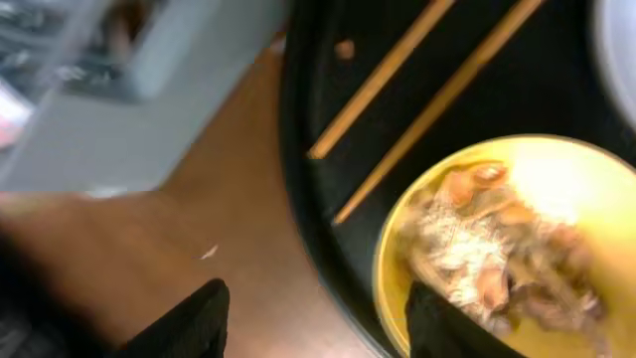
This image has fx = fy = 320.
What's the lateral misalignment of the chopsticks near (x=384, y=74) relative to the jaws? Use m.
Right: 0.037 metres.
I'd like to know the vertical offset, gripper frame, from my fingers' line to the chopsticks near (x=384, y=74). Use m.
Up: 0.049 metres.
